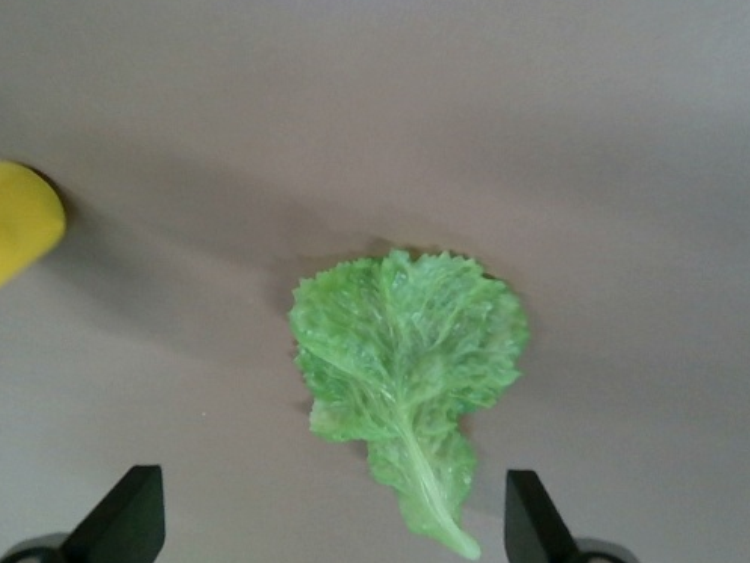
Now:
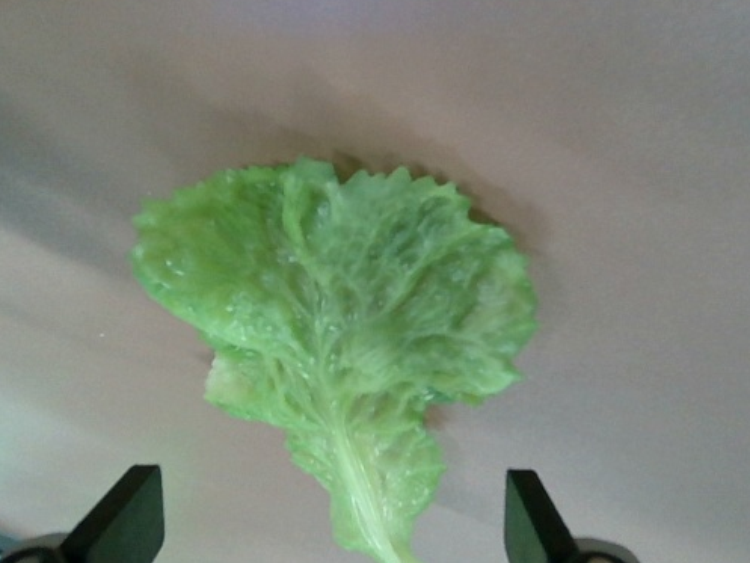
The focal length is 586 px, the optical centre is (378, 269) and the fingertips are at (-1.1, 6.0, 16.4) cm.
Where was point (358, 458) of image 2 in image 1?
[423, 456]
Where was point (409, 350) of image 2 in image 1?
[455, 364]
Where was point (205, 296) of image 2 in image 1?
[332, 338]
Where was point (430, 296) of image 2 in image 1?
[464, 328]
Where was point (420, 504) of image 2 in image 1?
[464, 492]
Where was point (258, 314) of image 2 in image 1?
[361, 350]
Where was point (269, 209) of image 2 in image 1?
[363, 285]
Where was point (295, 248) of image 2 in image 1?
[385, 304]
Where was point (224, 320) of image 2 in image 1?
[341, 354]
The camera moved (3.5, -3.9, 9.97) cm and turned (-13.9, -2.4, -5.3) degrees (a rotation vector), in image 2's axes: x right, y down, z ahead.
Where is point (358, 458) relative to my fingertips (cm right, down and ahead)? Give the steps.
In image 1: (423, 456)
Lens distortion: small
Corrected for the turn = (423, 456) rotated by (13.9, 2.4, 5.3) degrees = (435, 313)
Shift in y = 313 - 458 = -145 px
Pixels from centre = 313 - 269 = 44 px
Depth = (focal length * move down - pixels from centre * move ahead) / shift = (586 * (-3.9) - 44 * 9.97) / (-145) = (-2285.4 - 438.68) / (-145) = -2724.08 / (-145) = 18.8 cm
Right of the camera = (x - centre x) * depth / focal length = (358 - 378) * 18.8 / 586 = -0.6 cm
Down from the camera = (y - centre y) * depth / focal length = (458 - 269) * 18.8 / 586 = 6.1 cm
From the fingertips = (right, down, depth) - fingertips = (-0.6, 6.1, 18.8) - (-1.1, 6.0, 16.4) = (0.5, 0.1, 2.4) cm
Would closing now pinch that exact spot? no
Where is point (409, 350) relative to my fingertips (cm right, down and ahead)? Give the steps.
In image 1: (455, 364)
Lens distortion: small
Corrected for the turn = (455, 364) rotated by (13.9, 2.4, 5.3) degrees = (477, 229)
Shift in y = 229 - 350 = -121 px
Pixels from centre = 229 - 269 = -40 px
Depth = (focal length * move down - pixels from centre * move ahead) / shift = (586 * (-3.9) - (-40) * 9.97) / (-121) = (-2285.4 - (-398.8)) / (-121) = -1886.6 / (-121) = 15.6 cm
Right of the camera = (x - centre x) * depth / focal length = (409 - 378) * 15.6 / 586 = 0.8 cm
Down from the camera = (y - centre y) * depth / focal length = (350 - 269) * 15.6 / 586 = 2.2 cm
From the fingertips = (right, down, depth) - fingertips = (0.8, 2.2, 15.6) - (-1.1, 6.0, 16.4) = (1.9, -3.8, -0.8) cm
Would closing now pinch that exact spot? no
